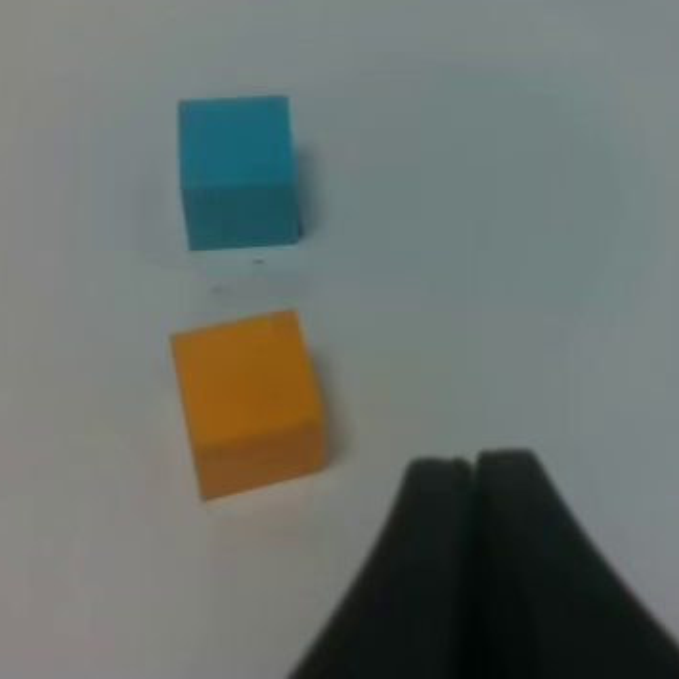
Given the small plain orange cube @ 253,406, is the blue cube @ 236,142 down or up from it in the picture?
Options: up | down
up
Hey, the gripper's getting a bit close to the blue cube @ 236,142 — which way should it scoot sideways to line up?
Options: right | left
left
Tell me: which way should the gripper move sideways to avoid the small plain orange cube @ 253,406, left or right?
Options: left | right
right
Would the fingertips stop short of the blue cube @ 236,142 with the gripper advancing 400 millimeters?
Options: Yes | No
No
